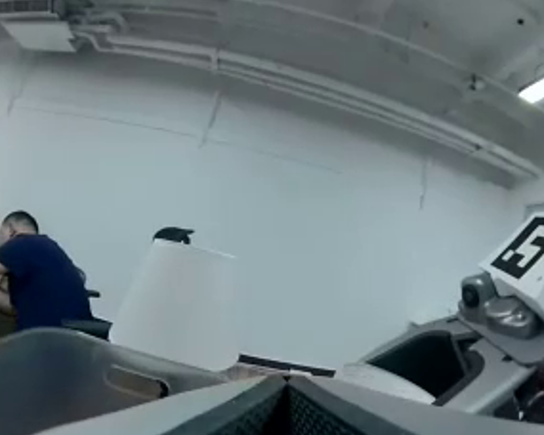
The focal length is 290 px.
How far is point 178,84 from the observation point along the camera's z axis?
2.98 meters

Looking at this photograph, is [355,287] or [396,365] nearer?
[396,365]

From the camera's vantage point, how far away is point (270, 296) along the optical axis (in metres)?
2.75

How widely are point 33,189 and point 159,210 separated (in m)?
1.53

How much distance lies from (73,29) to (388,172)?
3.70 m

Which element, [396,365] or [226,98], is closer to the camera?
[396,365]

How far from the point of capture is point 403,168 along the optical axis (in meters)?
3.06

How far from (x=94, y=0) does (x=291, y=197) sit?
3.01 metres

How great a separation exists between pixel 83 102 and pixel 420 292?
4.33 meters

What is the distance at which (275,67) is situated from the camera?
8.037ft

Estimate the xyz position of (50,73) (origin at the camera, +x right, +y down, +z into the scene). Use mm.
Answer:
(-2707, -1803, 2878)

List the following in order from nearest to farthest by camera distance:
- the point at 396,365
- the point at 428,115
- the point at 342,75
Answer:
the point at 396,365
the point at 428,115
the point at 342,75

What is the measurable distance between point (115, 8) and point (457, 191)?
14.072 ft

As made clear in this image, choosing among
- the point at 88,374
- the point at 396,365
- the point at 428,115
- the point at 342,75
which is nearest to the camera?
the point at 396,365

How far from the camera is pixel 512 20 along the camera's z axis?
198.9cm

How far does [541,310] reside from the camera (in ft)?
0.36

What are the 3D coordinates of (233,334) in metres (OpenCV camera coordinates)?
(-0.060, 0.181, 0.421)

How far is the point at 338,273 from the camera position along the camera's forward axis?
2.83 meters

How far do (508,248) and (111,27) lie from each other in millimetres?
3447

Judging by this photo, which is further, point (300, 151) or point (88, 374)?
point (300, 151)

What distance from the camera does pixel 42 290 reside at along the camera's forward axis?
37.21 inches

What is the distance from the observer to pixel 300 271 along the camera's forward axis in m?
2.80

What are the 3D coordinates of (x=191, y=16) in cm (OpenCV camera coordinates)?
(-78.9, -198.3, 249.5)
